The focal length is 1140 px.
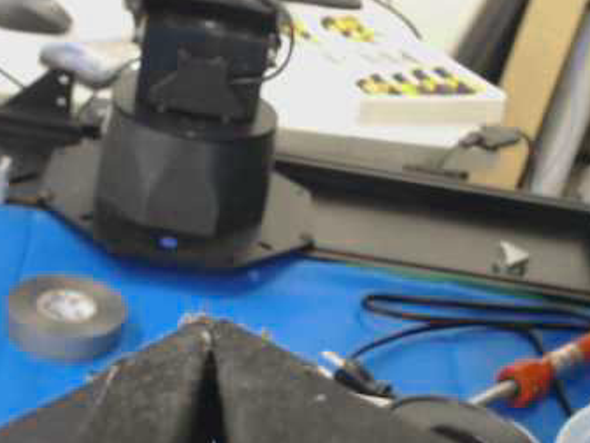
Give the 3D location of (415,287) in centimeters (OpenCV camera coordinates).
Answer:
(8.6, 4.7, 82.1)

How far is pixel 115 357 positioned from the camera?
673 mm

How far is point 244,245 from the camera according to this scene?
79.8 cm

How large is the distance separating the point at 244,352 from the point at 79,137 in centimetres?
83.3

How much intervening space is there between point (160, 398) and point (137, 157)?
65.9 centimetres

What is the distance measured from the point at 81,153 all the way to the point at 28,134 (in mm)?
76

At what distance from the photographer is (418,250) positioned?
0.88 m

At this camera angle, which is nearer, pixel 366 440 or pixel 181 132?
pixel 366 440

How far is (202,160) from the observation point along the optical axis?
76.4 cm

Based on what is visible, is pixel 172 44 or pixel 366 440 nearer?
pixel 366 440

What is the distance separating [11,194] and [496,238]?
0.38 metres

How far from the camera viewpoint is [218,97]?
74.9 centimetres

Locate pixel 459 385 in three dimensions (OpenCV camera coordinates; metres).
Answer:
(0.102, 0.102, 0.710)

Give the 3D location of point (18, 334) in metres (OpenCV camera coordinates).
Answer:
(-0.163, 0.066, 0.661)

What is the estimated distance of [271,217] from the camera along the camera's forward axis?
847 millimetres

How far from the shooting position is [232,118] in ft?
2.50

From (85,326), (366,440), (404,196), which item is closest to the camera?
(366,440)

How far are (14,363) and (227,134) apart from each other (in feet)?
0.71

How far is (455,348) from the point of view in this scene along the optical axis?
0.75 meters

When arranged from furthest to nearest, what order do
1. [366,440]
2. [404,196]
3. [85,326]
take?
[404,196]
[85,326]
[366,440]

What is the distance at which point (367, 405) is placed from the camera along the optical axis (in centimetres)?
11.8

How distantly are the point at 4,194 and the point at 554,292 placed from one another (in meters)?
0.41

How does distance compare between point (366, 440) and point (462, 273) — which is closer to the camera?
point (366, 440)
